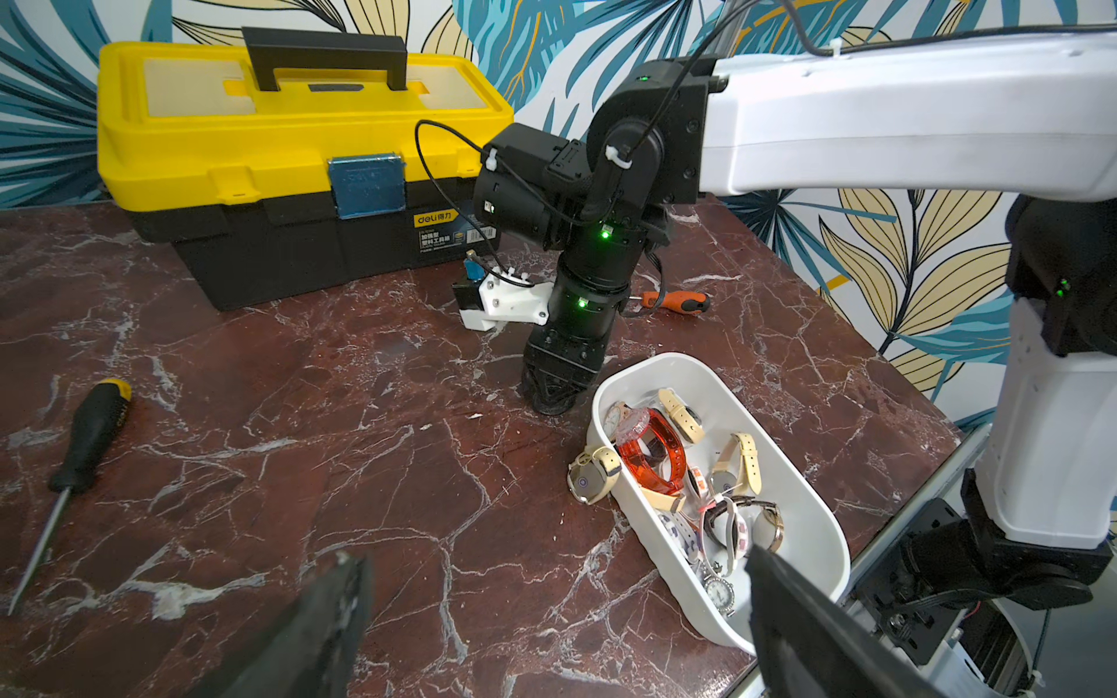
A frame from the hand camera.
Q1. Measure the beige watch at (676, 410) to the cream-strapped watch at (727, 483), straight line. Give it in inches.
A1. Just about 3.6 inches.

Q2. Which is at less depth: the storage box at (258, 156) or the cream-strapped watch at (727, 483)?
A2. The storage box is in front.

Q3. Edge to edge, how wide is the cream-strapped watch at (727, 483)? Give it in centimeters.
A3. roughly 4.3 centimeters

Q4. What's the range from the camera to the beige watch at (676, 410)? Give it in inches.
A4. 15.7 inches or so.

